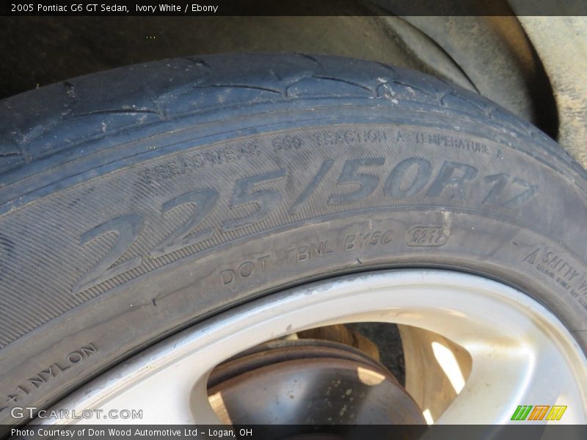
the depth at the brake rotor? ~660 mm.
